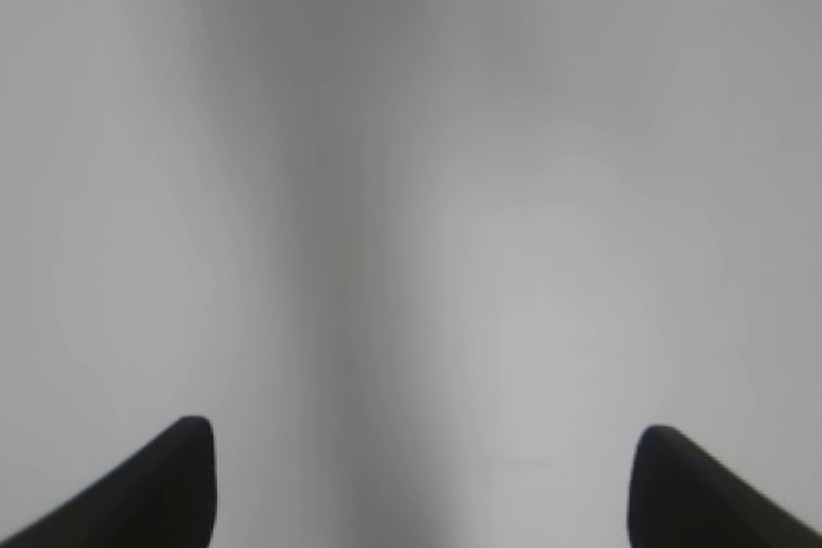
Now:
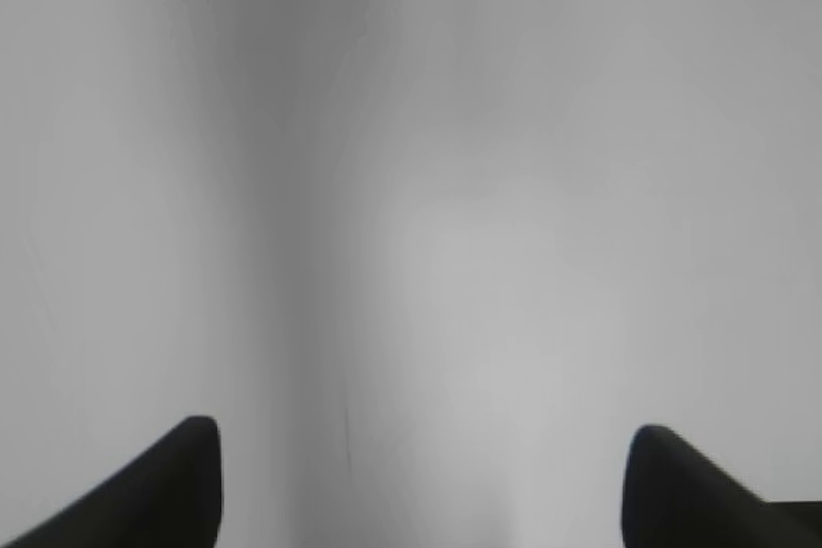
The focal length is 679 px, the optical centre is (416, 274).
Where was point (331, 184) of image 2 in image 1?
[382, 448]
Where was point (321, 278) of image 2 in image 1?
[372, 535]
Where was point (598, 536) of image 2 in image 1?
out of view
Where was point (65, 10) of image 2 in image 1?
[123, 286]
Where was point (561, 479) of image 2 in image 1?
out of view
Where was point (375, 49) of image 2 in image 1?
[426, 325]
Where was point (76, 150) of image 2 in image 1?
[134, 412]
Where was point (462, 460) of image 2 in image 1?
out of view
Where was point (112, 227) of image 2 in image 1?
hidden
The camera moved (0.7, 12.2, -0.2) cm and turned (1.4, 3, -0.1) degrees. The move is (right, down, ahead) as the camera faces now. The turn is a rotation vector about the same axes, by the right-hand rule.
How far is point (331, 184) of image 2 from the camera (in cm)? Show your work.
Same point in image 1: (382, 448)
Lens distortion: small
Without the rotation = (382, 448) rotated by (-1.4, -3, 0.1) degrees = (346, 466)
Parallax in y = 466 - 184 = 282 px
Pixels from centre = 466 - 274 = 192 px
Depth = (focal length * move down - pixels from centre * move ahead) / parallax = (679 * 12.2 - 192 * (-0.2)) / 282 = (8283.8 - (-38.4)) / 282 = 8322.2 / 282 = 29.5 cm
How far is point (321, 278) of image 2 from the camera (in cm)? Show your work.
Same point in image 1: (372, 535)
Lens distortion: small
Without the rotation = (372, 535) rotated by (-1.4, -3, 0.1) degrees = (335, 555)
Parallax in y = 555 - 278 = 277 px
Pixels from centre = 555 - 274 = 281 px
Depth = (focal length * move down - pixels from centre * move ahead) / parallax = (679 * 12.2 - 281 * (-0.2)) / 277 = (8283.8 - (-56.2)) / 277 = 8340 / 277 = 30.1 cm
